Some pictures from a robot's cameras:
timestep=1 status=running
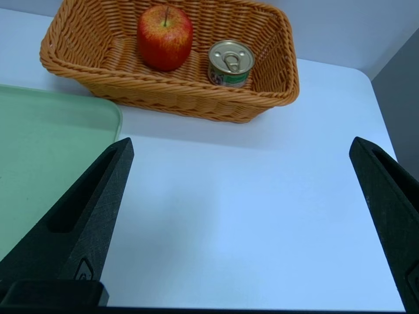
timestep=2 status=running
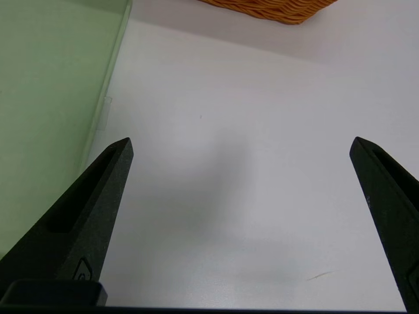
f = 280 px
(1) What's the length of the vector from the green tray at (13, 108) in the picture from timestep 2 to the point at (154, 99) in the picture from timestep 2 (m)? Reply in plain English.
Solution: Approximately 0.110 meters.
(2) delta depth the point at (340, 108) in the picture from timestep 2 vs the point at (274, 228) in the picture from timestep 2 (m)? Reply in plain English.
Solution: It's 0.049 meters deeper.
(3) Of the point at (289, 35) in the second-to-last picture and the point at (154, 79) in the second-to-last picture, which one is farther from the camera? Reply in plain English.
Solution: Looks like the point at (289, 35) in the second-to-last picture.
